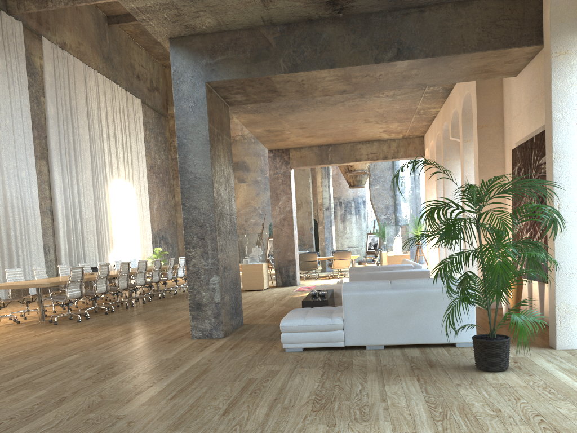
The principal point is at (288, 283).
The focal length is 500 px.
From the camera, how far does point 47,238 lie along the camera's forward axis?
16708 mm

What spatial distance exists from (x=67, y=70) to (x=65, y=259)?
6.98m

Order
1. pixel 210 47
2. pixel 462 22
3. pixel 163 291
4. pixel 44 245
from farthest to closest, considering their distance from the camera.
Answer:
pixel 44 245, pixel 163 291, pixel 210 47, pixel 462 22

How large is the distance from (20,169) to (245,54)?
12.0 meters

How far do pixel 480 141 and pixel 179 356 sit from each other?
214 inches

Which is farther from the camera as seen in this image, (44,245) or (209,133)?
(44,245)

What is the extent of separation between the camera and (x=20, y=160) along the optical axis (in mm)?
15301

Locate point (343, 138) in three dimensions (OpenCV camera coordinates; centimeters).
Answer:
(143, -377, 1288)

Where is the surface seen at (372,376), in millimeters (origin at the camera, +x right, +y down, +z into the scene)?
(720, 793, 4230)

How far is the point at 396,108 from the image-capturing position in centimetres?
1025

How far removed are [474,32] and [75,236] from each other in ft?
52.2

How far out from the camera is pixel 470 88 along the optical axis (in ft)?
25.4

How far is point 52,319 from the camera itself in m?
9.64

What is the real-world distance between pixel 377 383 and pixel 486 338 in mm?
1036

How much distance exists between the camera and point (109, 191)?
20.6 metres

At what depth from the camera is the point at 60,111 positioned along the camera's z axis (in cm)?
1745

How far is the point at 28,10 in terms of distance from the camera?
49.8ft

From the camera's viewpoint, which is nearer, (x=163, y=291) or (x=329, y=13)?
(x=329, y=13)

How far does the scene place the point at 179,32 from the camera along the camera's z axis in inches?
241

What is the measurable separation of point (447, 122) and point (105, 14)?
17944mm

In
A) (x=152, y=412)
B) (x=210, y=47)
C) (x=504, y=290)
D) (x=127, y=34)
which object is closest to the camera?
(x=152, y=412)

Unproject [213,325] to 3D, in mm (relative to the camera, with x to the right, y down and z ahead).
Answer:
(-978, 544, 6486)

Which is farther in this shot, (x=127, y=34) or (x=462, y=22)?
(x=127, y=34)
